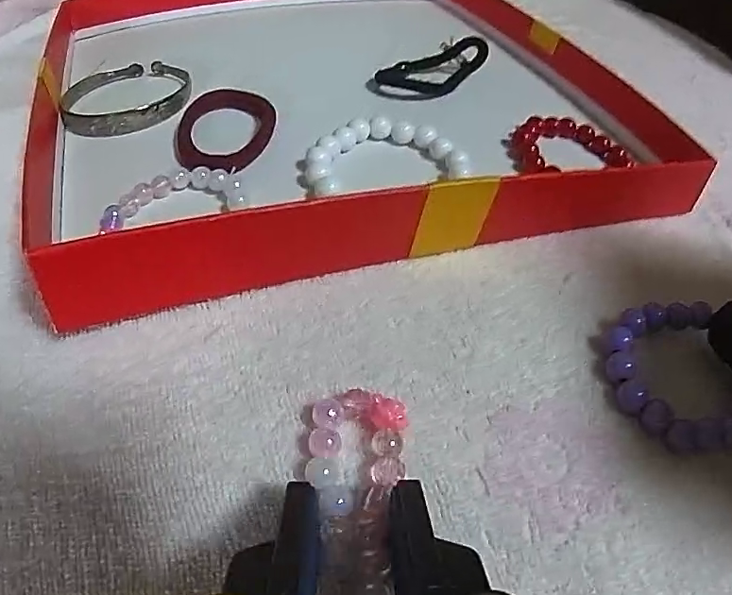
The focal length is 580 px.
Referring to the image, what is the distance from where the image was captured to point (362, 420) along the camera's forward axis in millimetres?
144

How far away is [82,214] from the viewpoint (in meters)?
0.19

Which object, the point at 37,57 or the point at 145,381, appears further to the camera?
the point at 37,57

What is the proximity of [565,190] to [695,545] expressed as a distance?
123 millimetres

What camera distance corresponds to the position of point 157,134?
0.741ft

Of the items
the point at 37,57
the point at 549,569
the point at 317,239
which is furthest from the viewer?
the point at 37,57

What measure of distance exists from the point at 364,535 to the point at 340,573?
0.01m

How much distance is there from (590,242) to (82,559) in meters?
0.20

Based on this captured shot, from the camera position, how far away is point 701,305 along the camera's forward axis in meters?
0.18

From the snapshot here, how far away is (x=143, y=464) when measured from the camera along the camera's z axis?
0.13 meters

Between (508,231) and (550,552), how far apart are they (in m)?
0.11

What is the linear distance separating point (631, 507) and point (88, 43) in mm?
356

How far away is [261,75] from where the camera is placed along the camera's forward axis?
268 millimetres

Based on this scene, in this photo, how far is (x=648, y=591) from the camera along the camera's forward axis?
0.12m

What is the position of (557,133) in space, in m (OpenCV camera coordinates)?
(0.091, -0.079, 0.257)

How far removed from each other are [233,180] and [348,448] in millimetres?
104

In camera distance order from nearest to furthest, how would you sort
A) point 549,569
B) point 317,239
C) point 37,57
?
point 549,569 → point 317,239 → point 37,57

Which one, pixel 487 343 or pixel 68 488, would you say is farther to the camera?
pixel 487 343

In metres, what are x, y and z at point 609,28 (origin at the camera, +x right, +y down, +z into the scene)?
(0.226, -0.253, 0.464)

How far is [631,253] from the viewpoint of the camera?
210mm

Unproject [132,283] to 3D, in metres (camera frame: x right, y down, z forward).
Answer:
(-0.065, -0.005, 0.152)

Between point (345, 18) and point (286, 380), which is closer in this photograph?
point (286, 380)

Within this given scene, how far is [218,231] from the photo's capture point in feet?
0.50
